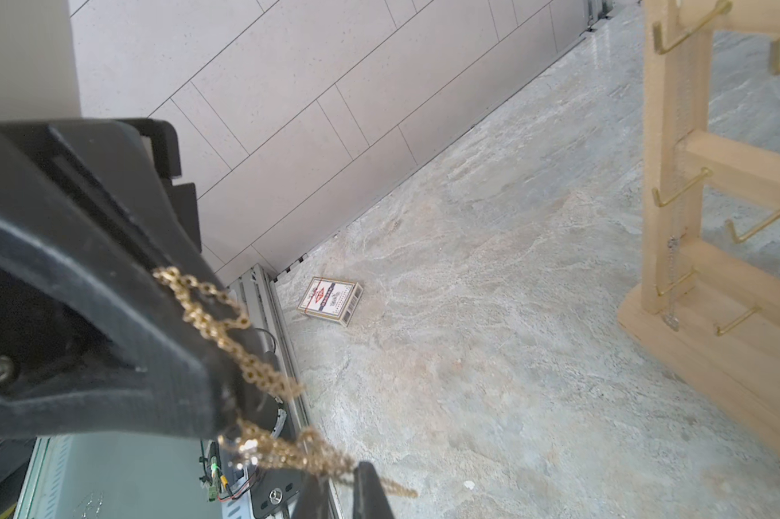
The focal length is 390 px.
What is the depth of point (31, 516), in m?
0.676
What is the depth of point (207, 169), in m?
0.640
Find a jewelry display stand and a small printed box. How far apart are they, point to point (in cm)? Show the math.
Jewelry display stand: at (751, 369), depth ≈ 28.6 cm
Small printed box: at (330, 300), depth ≈ 56.9 cm
Gap in the image plane ≈ 32.0 cm
Depth gap = 56.9 - 28.6 = 28.3 cm
Straight-line distance = sqrt(gap in the image plane^2 + depth gap^2) = sqrt(32.0^2 + 28.3^2) = 42.7 cm
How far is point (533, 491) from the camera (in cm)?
32.6
